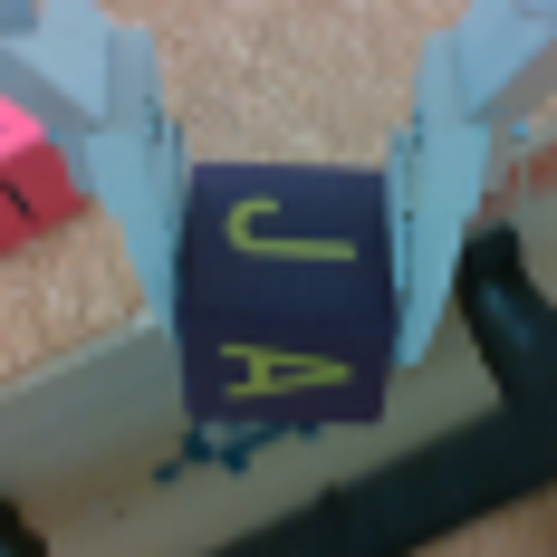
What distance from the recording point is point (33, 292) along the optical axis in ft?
0.958

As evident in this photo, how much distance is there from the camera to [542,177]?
1.056 ft

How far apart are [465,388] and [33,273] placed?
0.210m

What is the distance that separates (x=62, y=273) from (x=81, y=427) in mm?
57

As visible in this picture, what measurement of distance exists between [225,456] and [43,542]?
0.077 metres

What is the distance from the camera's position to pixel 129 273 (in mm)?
291

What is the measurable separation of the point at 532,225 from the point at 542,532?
6.60 inches

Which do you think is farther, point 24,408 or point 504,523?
point 504,523

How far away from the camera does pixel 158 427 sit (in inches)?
13.55

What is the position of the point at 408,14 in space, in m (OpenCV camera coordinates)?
(0.040, -0.082, 0.315)

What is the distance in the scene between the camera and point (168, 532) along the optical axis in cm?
42.1

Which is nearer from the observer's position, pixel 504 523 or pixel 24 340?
pixel 24 340

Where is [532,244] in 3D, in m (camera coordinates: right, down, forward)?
(0.090, -0.012, 0.356)

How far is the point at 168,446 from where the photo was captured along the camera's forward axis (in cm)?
36.0

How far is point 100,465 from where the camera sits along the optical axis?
35.0 cm

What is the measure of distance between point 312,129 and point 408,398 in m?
0.154

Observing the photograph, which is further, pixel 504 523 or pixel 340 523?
pixel 504 523

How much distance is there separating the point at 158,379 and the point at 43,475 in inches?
2.22

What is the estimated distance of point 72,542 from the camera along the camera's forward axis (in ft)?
1.277

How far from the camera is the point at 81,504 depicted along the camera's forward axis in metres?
0.368

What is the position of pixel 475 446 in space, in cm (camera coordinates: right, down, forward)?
(6.2, 5.3, 31.6)
